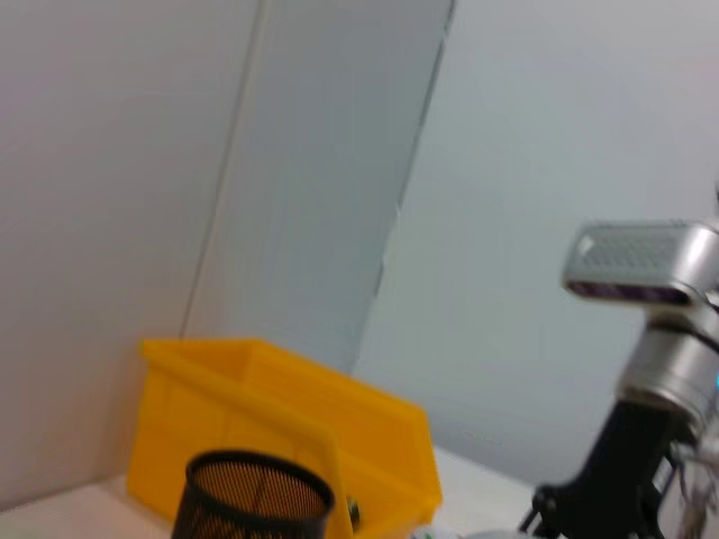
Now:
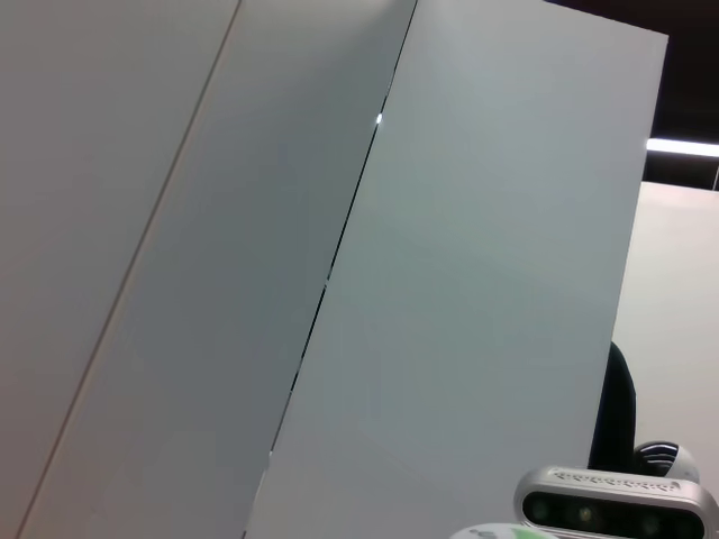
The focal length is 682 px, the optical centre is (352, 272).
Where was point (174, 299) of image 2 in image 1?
[307, 42]
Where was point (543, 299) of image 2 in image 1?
[691, 22]
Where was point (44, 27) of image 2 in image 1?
out of view
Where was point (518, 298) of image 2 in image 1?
[663, 23]
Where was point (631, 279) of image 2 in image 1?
out of view
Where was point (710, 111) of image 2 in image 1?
out of view
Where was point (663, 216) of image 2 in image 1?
out of view
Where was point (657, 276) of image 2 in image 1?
out of view
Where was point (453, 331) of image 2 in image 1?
[588, 65]
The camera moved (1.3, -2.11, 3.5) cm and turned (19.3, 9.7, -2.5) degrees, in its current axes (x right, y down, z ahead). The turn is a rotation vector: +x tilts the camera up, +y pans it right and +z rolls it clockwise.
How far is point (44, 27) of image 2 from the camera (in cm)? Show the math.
In image 1: out of view, so can't triangulate
Estimated depth ≈ 43.1 cm
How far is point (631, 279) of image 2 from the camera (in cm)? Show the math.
In image 1: out of view, so can't triangulate
Estimated depth ≈ 300.7 cm
